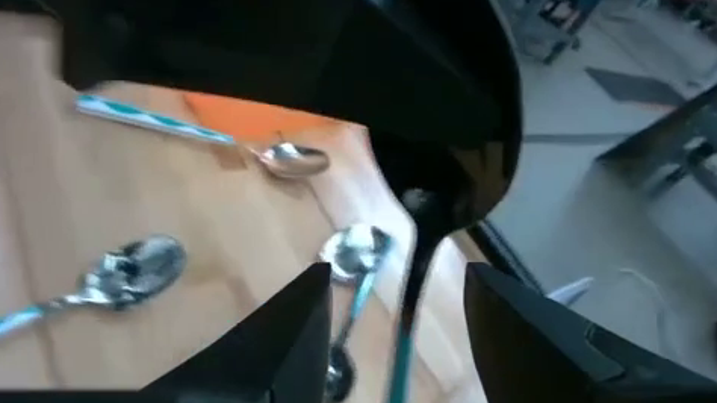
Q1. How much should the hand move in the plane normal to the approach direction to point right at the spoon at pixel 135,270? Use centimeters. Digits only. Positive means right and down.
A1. (-14.7, 8.4)

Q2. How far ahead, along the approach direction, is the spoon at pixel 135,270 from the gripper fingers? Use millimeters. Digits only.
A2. 163

